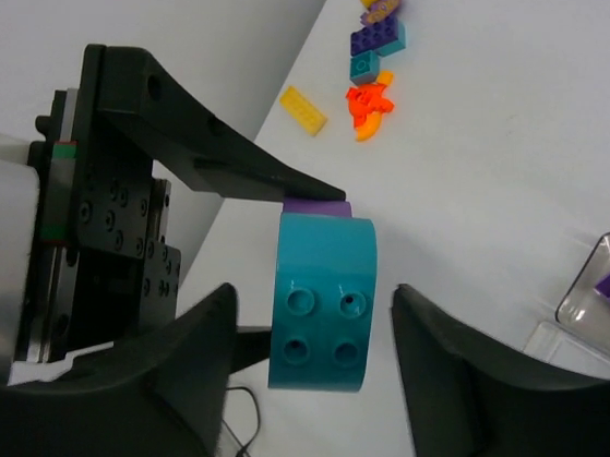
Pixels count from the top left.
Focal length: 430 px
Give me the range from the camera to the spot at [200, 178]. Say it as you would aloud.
Eighteen centimetres
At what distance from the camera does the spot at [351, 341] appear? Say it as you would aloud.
Thirteen centimetres
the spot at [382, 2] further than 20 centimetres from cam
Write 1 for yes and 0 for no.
1
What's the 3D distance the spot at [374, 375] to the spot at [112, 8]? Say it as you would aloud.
Fifty-four centimetres
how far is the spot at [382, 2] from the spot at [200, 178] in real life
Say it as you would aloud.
Forty-five centimetres
